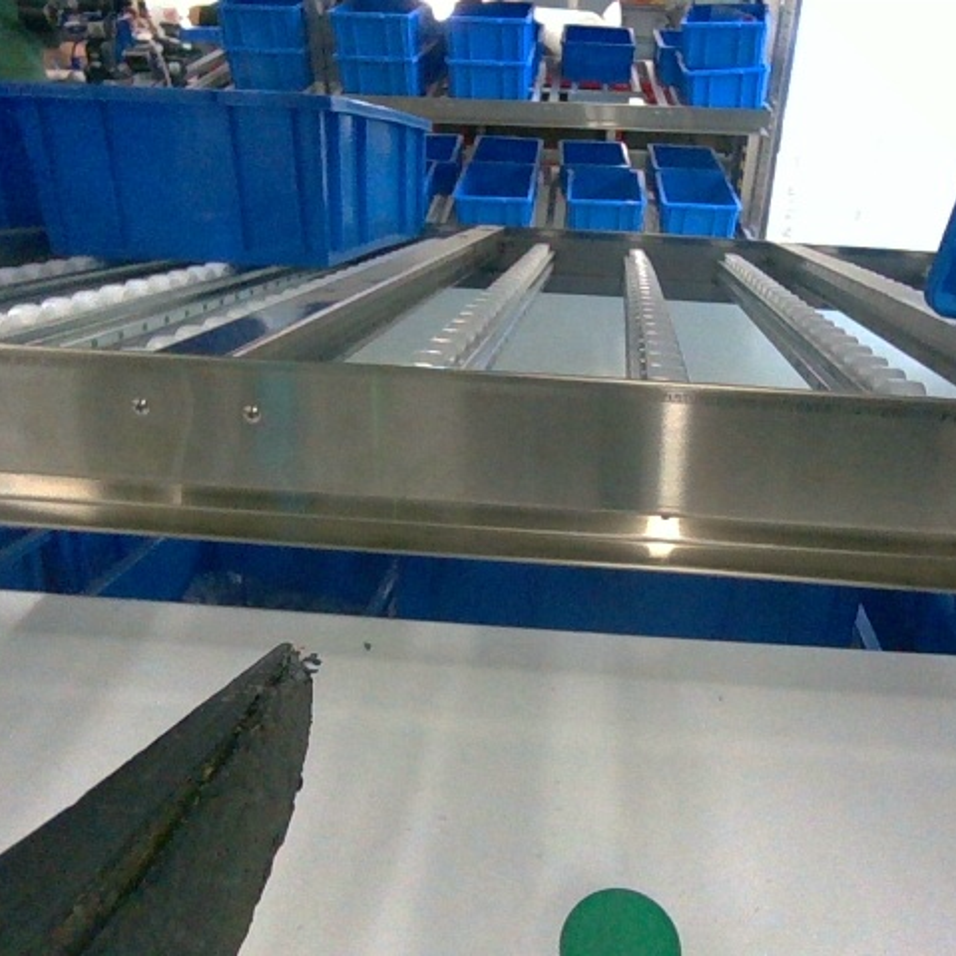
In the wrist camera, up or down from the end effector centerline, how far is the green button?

down 17.0 cm

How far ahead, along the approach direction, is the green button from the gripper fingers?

approx. 7.0 cm

